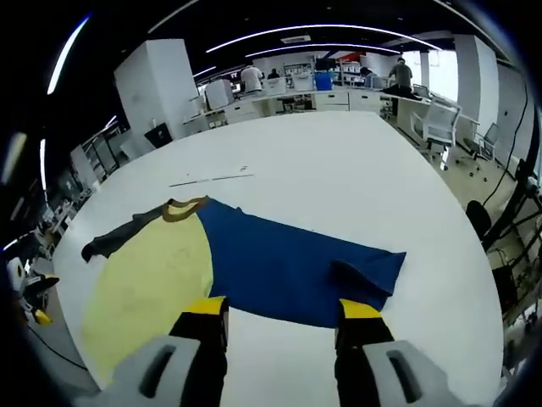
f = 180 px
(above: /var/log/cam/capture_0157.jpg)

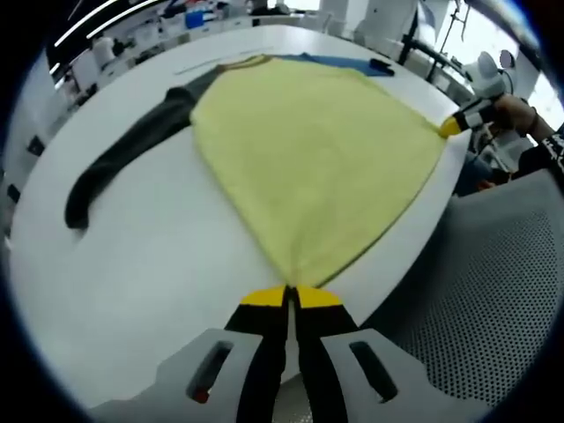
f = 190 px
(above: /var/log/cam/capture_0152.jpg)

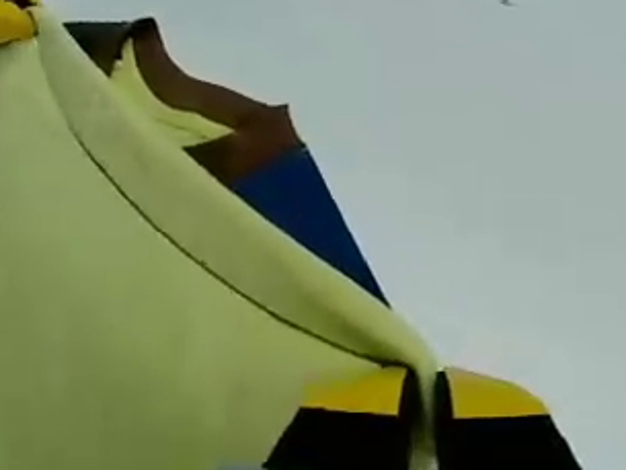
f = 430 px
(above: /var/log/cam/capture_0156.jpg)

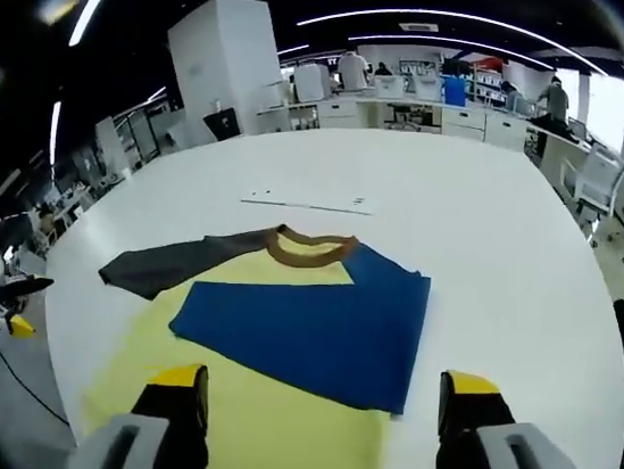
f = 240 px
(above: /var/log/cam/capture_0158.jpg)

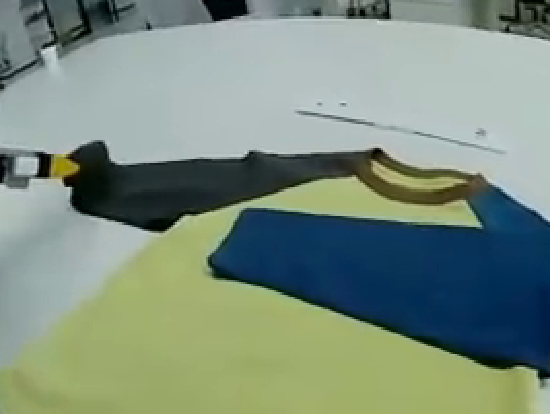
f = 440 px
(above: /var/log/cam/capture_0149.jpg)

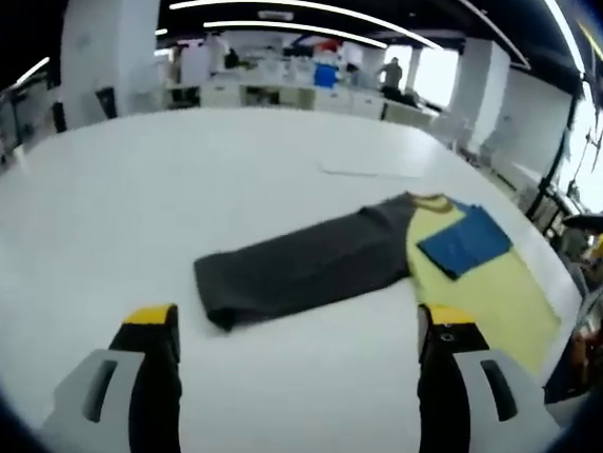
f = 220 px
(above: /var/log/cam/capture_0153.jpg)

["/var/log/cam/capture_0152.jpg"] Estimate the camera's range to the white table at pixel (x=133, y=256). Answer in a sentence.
The depth of the white table at pixel (x=133, y=256) is 12.4 cm.

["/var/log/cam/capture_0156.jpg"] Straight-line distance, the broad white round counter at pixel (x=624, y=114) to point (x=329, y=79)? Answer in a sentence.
The direct distance between the broad white round counter at pixel (x=624, y=114) and point (x=329, y=79) works out to 14.3 cm.

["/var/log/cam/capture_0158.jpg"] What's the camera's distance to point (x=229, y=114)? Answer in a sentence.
The depth of point (x=229, y=114) is 237.8 cm.

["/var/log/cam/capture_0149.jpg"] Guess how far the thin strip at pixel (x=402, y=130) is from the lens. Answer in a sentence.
Measured from the camera, the thin strip at pixel (x=402, y=130) is 51.7 cm away.

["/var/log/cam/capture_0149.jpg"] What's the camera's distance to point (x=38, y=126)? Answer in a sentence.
Looking through the camera, point (x=38, y=126) is about 86.5 cm away.

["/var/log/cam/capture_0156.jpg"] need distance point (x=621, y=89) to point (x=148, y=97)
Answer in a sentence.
The distance from point (x=621, y=89) to point (x=148, y=97) is 23.4 cm.

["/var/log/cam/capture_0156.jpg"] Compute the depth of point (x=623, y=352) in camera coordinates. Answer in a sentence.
The depth of point (x=623, y=352) is 11.7 cm.

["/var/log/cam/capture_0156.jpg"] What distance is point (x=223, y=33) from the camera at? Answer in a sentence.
Measured from the camera, point (x=223, y=33) is 21.0 cm away.

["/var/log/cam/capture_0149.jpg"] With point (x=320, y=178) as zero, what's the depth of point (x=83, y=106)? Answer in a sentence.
Point (x=83, y=106) is more remote from the camera than point (x=320, y=178) by 44.8 cm.

